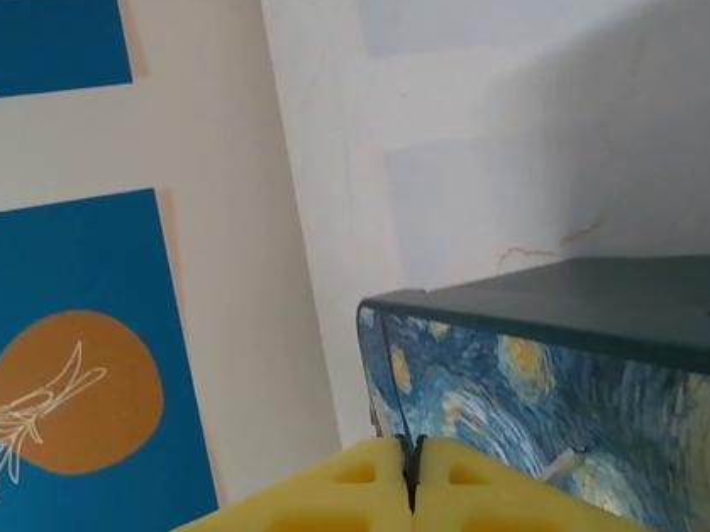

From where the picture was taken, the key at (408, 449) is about 86 mm away.
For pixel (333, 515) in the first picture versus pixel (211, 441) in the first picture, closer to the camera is pixel (333, 515) in the first picture.
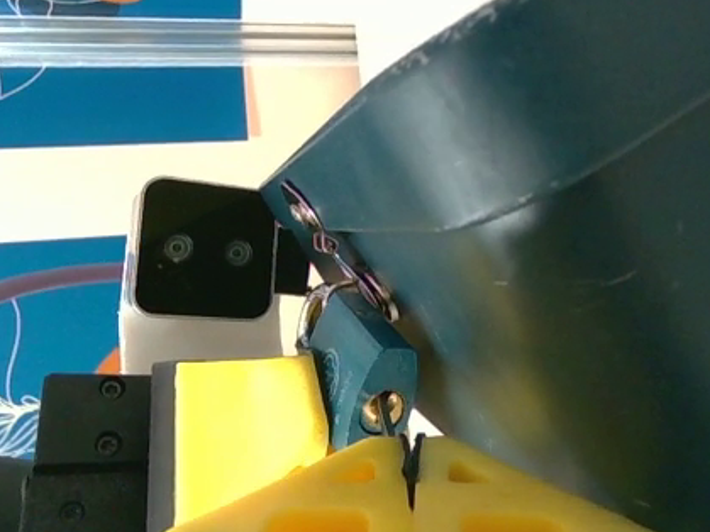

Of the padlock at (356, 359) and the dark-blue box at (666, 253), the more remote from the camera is the padlock.
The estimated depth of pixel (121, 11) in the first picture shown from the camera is 667 mm.
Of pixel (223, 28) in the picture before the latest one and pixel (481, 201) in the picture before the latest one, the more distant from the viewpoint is pixel (223, 28) in the picture before the latest one.
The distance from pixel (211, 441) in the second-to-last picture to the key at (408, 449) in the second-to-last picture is 667 mm.
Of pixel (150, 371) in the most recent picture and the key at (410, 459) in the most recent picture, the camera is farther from pixel (150, 371) in the most recent picture.
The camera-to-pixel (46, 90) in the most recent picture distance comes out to 775 mm.
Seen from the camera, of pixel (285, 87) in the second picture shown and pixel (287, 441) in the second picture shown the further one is pixel (285, 87) in the second picture shown.
